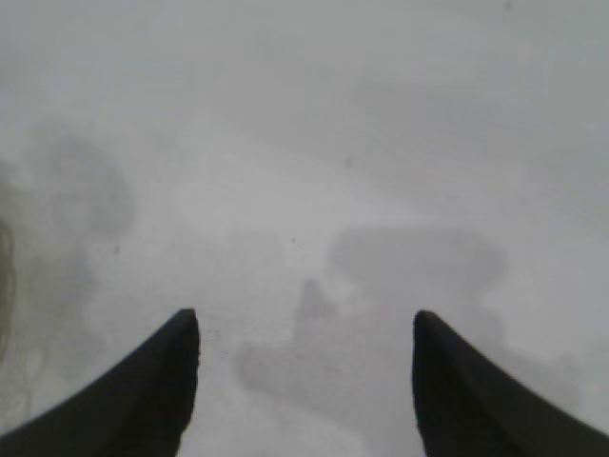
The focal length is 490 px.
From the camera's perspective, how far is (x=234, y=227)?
11.50 inches

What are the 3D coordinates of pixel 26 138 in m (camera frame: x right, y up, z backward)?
(-0.193, 0.055, -0.337)

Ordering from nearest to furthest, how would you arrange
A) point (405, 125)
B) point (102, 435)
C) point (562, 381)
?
point (102, 435)
point (562, 381)
point (405, 125)

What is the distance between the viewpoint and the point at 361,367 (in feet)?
0.857

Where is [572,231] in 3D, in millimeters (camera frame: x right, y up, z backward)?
(135, -6, -251)

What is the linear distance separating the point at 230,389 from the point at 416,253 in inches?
5.05

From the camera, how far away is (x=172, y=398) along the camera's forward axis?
0.100m

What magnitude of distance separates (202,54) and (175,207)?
102 millimetres

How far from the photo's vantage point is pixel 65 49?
1.129ft

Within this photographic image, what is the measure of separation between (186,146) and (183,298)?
95 millimetres

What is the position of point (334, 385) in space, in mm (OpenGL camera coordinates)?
(14, -89, -263)

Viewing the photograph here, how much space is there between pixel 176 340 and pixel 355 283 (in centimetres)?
17.7

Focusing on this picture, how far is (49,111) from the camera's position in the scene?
33.7cm

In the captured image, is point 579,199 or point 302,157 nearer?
point 579,199

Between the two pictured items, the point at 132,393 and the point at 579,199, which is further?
the point at 579,199

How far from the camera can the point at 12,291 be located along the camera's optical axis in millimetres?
317

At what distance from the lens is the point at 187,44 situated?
323 mm

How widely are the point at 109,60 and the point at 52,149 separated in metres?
0.071

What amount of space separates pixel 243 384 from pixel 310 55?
0.199m

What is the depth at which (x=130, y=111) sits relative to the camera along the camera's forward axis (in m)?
0.323

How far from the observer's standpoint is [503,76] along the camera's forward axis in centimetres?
27.3

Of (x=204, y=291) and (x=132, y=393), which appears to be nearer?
(x=132, y=393)

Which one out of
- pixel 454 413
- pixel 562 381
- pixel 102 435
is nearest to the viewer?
pixel 102 435
